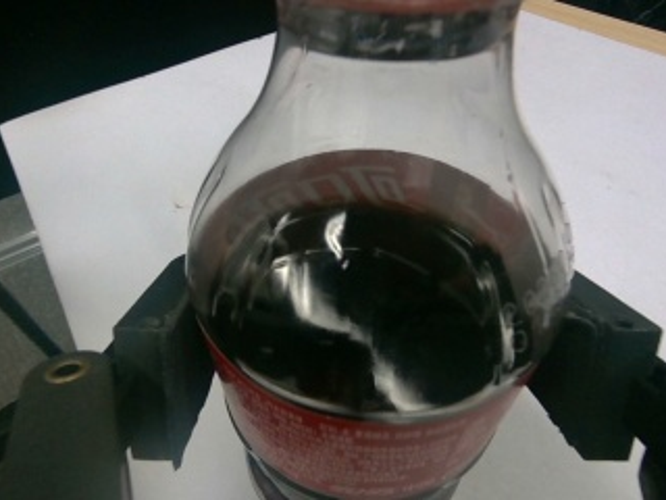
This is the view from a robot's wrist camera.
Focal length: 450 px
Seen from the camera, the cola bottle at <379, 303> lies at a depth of 6.5 centimetres.
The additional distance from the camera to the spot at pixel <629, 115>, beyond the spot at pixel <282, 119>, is 26.1 centimetres.
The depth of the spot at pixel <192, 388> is 8.2 centimetres.
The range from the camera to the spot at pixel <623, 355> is 7.5 centimetres.
